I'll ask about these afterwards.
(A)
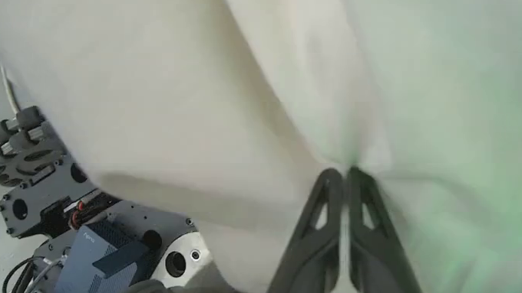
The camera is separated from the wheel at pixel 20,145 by 448 millimetres.
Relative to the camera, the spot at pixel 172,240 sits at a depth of 407 millimetres.
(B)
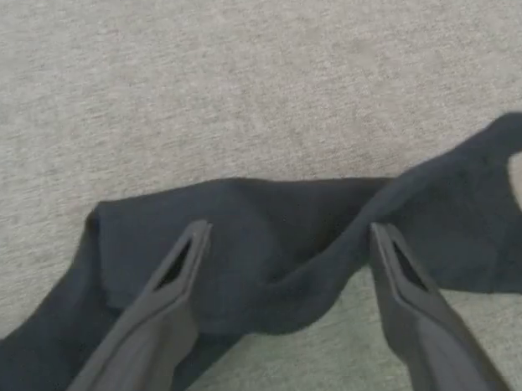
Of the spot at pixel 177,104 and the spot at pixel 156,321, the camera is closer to the spot at pixel 156,321.
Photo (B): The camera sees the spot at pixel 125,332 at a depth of 77 millimetres.
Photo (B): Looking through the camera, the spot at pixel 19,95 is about 192 millimetres away.
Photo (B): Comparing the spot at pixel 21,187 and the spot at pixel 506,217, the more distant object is the spot at pixel 21,187.
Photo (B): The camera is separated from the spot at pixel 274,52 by 190 millimetres.
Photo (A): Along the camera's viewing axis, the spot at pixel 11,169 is 456 millimetres out.
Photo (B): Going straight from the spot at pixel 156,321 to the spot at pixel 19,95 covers 159 millimetres.
